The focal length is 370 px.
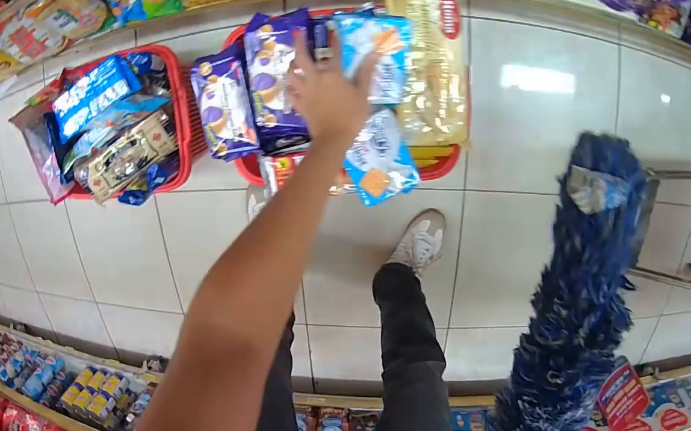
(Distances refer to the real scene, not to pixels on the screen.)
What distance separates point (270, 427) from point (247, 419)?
0.850ft

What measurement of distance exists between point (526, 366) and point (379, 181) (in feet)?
0.978

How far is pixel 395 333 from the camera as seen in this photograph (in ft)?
2.208

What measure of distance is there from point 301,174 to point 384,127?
16.8 centimetres

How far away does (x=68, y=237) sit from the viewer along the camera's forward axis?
41.14 inches

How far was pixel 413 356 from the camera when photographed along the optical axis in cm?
58.7

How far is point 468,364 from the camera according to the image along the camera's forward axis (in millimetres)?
1018

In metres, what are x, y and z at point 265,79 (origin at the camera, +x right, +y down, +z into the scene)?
(-0.109, -0.188, 0.481)

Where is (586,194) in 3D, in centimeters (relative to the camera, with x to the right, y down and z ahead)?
(23.5, -2.4, 30.7)

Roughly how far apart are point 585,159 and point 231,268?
1.121 ft

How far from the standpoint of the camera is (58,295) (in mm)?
1102

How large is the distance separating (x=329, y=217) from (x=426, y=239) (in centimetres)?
24.1

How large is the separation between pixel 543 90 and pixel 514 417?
682 mm

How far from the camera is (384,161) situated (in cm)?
47.3

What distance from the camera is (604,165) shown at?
0.989 feet

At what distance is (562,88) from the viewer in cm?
71.0

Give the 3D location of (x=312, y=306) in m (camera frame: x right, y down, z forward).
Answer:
(-0.088, 0.243, 0.973)

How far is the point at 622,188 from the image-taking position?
291 mm
